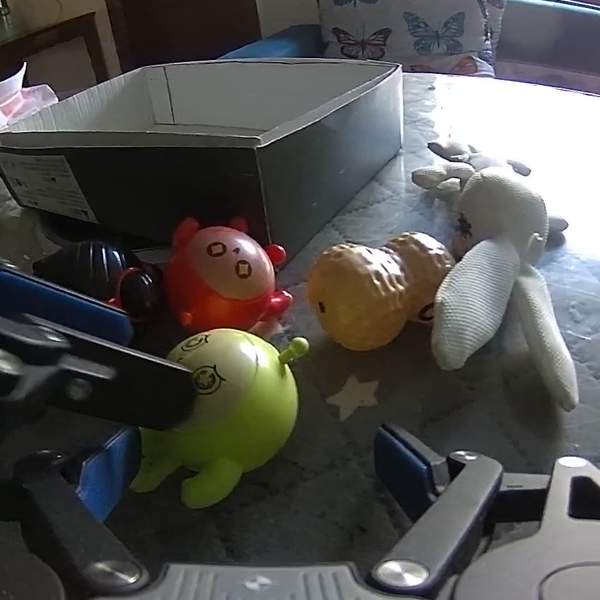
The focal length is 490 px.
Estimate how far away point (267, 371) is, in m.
0.148
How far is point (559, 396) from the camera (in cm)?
15.4
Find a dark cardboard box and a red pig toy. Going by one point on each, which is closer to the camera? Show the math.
Dark cardboard box: pixel (277, 144), depth ≈ 21.9 cm
Red pig toy: pixel (218, 272), depth ≈ 19.6 cm
Depths: 19.6 < 21.9
Closer: red pig toy
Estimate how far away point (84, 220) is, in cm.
33.1
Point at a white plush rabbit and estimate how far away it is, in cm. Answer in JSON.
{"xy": [505, 216], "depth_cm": 19.8}
